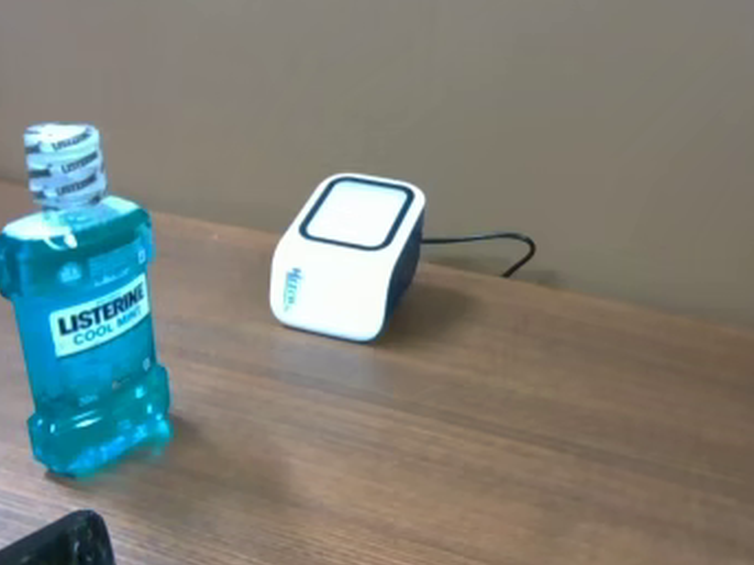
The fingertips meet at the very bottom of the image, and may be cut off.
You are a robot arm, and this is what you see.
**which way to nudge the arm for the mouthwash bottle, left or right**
left

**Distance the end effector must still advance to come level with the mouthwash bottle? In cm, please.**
22.8 cm

